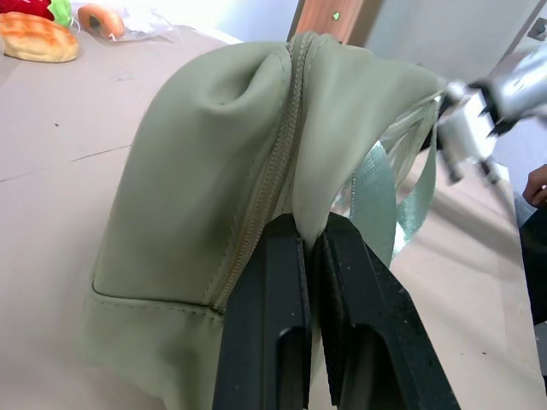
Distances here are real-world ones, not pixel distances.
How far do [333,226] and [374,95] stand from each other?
0.042 meters

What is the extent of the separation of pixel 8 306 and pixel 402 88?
0.206 meters

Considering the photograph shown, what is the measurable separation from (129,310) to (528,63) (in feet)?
1.164

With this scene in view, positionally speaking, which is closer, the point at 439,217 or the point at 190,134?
the point at 190,134

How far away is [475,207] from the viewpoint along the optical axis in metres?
0.455

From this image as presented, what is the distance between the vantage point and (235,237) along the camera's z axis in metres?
0.105

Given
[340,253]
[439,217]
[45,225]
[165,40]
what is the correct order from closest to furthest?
[340,253]
[45,225]
[439,217]
[165,40]

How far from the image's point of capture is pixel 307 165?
0.086 m

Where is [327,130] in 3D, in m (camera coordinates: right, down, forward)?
(0.014, -0.019, 0.088)

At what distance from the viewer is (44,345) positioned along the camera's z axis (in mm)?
159

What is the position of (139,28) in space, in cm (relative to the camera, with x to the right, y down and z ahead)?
(-23.4, -30.3, 57.9)

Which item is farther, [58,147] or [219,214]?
[58,147]

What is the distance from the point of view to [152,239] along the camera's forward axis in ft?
0.322

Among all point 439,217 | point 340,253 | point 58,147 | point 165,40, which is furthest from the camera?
point 165,40

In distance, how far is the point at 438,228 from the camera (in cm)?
37.3

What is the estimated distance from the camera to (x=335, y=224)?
0.275 ft

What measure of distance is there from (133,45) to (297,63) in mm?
558

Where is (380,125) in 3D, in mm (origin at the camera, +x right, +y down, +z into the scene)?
(30, -22, 95)

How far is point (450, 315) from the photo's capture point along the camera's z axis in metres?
0.266

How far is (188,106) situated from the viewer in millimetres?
87

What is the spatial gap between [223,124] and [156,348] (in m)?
0.078

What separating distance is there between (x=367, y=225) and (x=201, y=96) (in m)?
0.066

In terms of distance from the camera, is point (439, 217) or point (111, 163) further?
point (439, 217)
